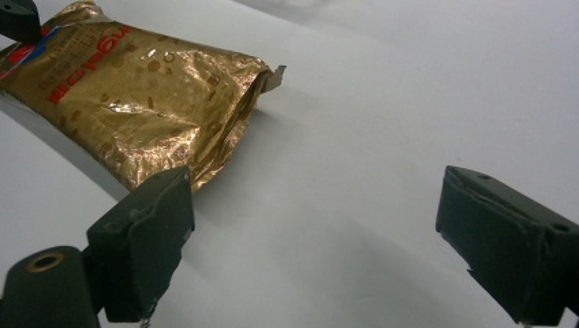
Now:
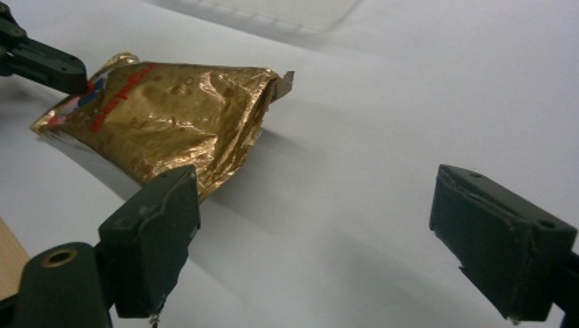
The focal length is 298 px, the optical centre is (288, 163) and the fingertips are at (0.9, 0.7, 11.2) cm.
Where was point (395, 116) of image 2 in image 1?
[381, 100]
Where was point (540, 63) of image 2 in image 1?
[531, 58]
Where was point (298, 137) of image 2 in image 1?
[280, 113]
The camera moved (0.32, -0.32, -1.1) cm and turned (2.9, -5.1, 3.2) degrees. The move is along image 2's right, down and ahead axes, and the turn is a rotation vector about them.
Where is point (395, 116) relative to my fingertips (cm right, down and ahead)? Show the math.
In image 1: (381, 100)
Lens distortion: small
Corrected for the turn = (381, 100) rotated by (-2.9, 5.1, -3.2) degrees = (407, 108)
Shift in x = 407 - 395 = 12 px
Pixels from centre = 407 - 288 = 119 px
Depth = (focal length × move right - pixels from centre × move ahead) / shift = (298 × 0.32 - 119 × (-1.1)) / 12 = (95.36 - (-130.9)) / 12 = 226.26 / 12 = 18.9 cm
Right of the camera = (x - centre x) × depth / focal length = (395 - 288) × 18.9 / 298 = 6.8 cm
Down from the camera = (y - centre y) × depth / focal length = (116 - 163) × 18.9 / 298 = -3.0 cm
Offset = (right, down, depth) - fingertips = (6.8, -3.0, 18.9) - (0.9, 0.7, 11.2) = (5.9, -3.7, 7.7) cm
Between the fingers? no
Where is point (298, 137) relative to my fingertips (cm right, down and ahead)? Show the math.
In image 1: (280, 113)
Lens distortion: small
Corrected for the turn = (280, 113) rotated by (-2.9, 5.1, -3.2) degrees = (304, 128)
Shift in y = 128 - 137 = -9 px, too small to triangulate
Depth ≈ 18.6 cm
Right of the camera = (x - centre x) × depth / focal length = (298 - 288) × 18.6 / 298 = 0.6 cm
Down from the camera = (y - centre y) × depth / focal length = (137 - 163) × 18.6 / 298 = -1.6 cm
Offset = (right, down, depth) - fingertips = (0.6, -1.6, 18.6) - (0.9, 0.7, 11.2) = (-0.3, -2.3, 7.4) cm
Between the fingers? no
